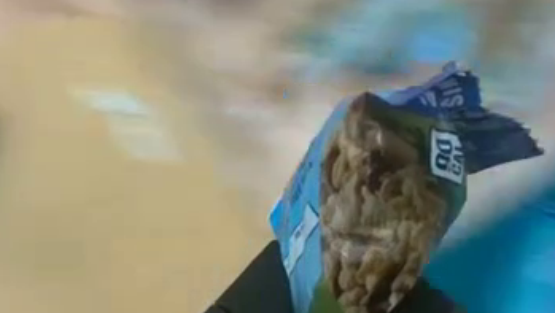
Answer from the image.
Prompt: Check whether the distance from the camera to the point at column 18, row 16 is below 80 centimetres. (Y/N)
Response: Y.

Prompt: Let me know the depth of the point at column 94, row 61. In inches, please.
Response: 16.6 inches.

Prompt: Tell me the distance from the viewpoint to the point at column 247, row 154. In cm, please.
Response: 36.8 centimetres.

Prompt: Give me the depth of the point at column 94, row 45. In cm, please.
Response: 42.4 centimetres.

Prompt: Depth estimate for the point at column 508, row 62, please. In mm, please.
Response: 336 millimetres.

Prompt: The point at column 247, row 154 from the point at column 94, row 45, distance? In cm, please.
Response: 16.8 centimetres.

